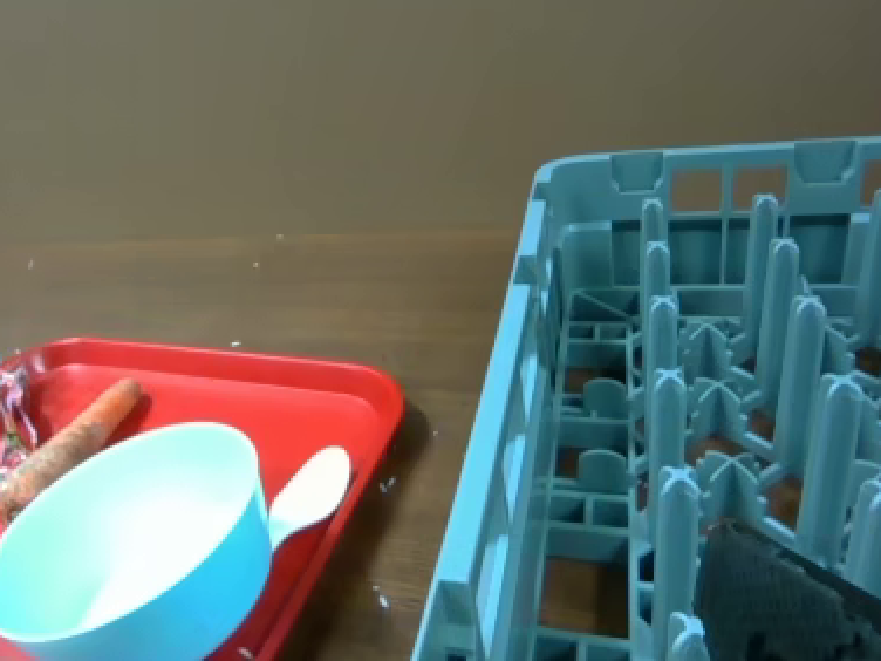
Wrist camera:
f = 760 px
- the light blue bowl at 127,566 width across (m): 0.107
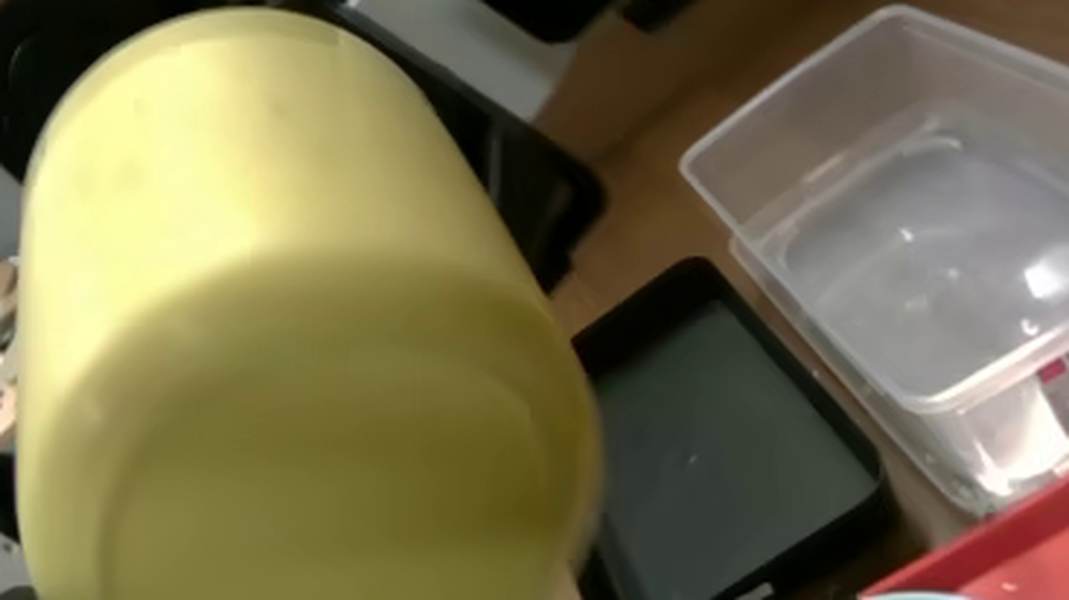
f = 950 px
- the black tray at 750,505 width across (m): 0.171
